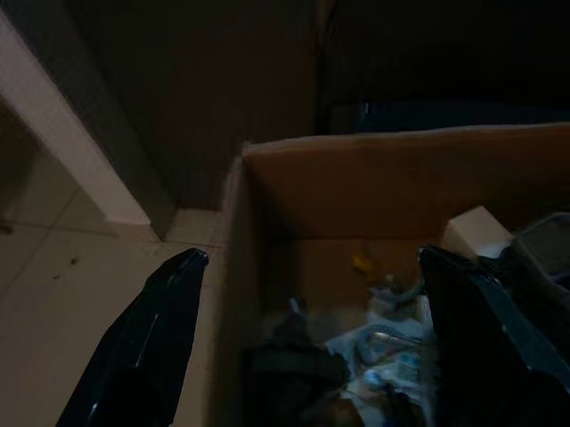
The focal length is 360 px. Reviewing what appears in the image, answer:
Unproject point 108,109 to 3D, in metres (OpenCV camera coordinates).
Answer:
(-0.410, -0.233, 0.826)

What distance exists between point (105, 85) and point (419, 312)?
0.79 m

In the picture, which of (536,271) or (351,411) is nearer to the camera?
(536,271)

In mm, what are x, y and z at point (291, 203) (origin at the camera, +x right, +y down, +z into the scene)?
(4, -10, 439)

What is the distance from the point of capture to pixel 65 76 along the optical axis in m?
0.71

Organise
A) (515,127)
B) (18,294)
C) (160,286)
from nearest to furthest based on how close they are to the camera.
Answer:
1. (160,286)
2. (515,127)
3. (18,294)

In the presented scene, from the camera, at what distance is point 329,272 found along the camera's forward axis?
1.553ft

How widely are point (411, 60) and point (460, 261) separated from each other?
360 millimetres

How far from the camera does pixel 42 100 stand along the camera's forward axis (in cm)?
72.1

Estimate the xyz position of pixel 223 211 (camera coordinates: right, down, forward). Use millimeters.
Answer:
(-60, -1, 342)

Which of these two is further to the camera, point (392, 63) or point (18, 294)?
point (18, 294)

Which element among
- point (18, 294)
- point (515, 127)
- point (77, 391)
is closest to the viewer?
point (77, 391)

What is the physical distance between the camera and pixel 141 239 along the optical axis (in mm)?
1101

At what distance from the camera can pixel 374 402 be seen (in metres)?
0.36

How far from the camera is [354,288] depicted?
0.46m

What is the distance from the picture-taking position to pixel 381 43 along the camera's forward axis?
0.39m

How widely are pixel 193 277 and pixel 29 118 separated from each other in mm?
873

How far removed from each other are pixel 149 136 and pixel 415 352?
0.81 meters

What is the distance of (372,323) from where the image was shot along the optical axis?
1.367ft

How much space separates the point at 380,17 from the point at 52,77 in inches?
24.51

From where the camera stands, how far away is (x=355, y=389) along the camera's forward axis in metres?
0.37

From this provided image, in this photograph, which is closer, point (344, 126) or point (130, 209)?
point (344, 126)

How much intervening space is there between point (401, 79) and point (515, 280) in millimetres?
237
